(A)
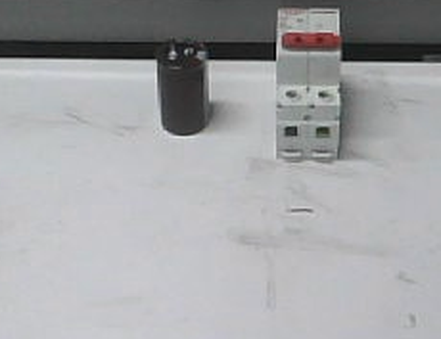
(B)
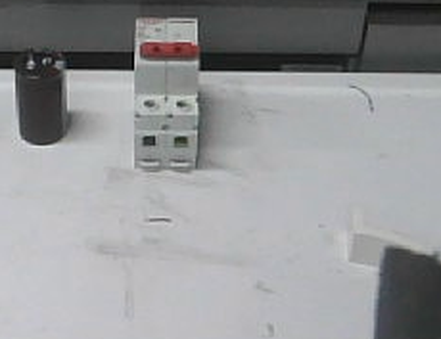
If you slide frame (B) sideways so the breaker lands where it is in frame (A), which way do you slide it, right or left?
right
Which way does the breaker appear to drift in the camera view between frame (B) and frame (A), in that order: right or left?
right
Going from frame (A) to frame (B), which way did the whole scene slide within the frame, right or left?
left
